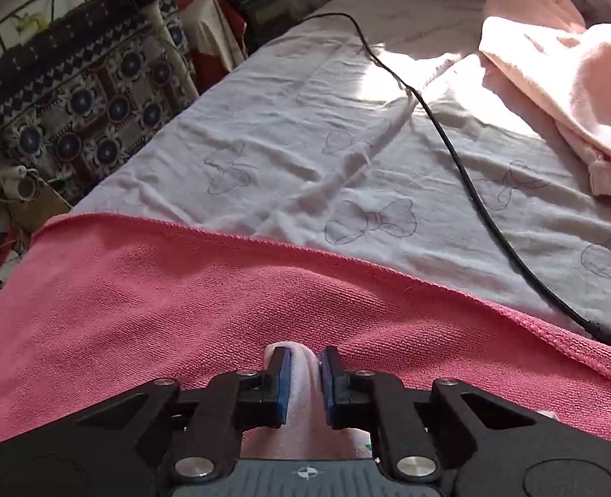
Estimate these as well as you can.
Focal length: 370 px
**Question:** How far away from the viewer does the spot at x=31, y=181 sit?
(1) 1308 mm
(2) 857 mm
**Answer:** 2

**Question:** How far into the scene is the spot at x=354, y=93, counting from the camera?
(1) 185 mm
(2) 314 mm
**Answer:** 2

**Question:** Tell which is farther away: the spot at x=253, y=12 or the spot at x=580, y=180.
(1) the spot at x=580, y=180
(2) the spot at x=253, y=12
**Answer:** 2

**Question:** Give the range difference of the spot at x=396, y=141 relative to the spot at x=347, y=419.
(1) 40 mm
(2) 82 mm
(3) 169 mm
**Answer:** 3

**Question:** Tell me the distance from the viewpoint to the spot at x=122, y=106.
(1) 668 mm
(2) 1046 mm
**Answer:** 2

